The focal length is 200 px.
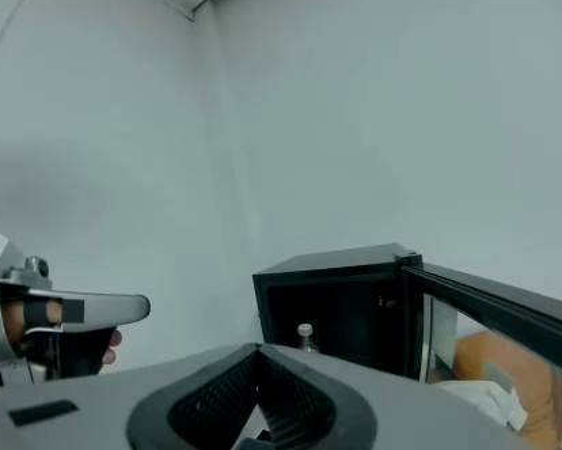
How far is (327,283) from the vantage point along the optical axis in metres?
0.426

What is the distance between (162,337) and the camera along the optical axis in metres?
0.554

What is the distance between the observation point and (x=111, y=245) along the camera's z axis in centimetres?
49.1

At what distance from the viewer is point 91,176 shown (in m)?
0.466

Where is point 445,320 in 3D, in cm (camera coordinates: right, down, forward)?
(25.4, 13.6, 24.9)

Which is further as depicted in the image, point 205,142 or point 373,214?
point 205,142

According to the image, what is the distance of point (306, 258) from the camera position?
671 millimetres

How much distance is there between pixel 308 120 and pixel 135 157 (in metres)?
0.662

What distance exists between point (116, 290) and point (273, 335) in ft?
1.559

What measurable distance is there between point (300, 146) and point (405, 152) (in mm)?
383

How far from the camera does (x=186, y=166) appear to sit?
812 millimetres

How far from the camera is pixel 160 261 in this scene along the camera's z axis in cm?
62.6

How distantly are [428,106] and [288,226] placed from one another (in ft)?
2.243

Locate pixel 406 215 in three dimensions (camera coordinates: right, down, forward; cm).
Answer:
(42.9, -3.9, 65.4)

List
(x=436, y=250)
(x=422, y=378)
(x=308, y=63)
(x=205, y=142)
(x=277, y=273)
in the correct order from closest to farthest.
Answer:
1. (x=422, y=378)
2. (x=277, y=273)
3. (x=436, y=250)
4. (x=308, y=63)
5. (x=205, y=142)

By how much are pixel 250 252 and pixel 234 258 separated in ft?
0.302

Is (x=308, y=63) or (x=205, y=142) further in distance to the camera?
(x=205, y=142)

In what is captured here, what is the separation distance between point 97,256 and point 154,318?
0.881 feet

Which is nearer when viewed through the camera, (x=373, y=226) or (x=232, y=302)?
(x=373, y=226)

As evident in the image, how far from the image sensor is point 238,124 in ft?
2.996

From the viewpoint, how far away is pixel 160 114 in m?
0.731

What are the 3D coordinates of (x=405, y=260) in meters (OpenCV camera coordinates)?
(0.224, 0.059, 0.339)

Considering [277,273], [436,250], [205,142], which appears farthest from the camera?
[205,142]
